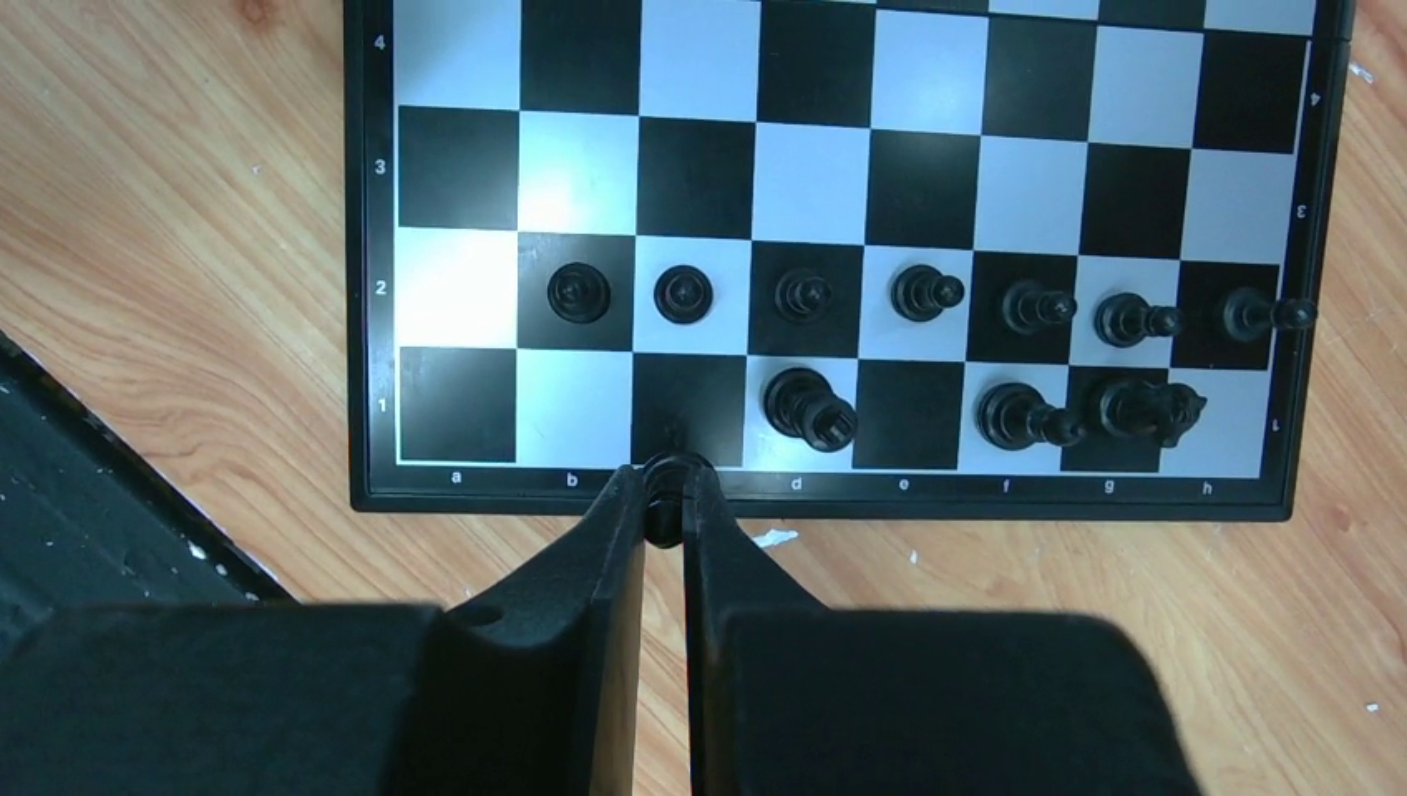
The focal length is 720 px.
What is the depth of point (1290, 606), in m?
0.24
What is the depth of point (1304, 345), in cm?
21.0
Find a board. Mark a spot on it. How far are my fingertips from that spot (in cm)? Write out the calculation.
Where the fingertips would meet: pixel (668, 487), depth ≈ 14.9 cm
Board: pixel (1077, 145), depth ≈ 19.8 cm
Ahead = object depth − fingertip depth = 19.8 − 14.9 = 4.9 cm
Right of the fingertips ≈ 11.2 cm
Down from the fingertips ≈ -8.9 cm
Distance = √(ahead² + right² + down²) = √(4.9² + 11.2² + (-8.9)²) = 15.1 cm
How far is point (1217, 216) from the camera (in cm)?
20.4
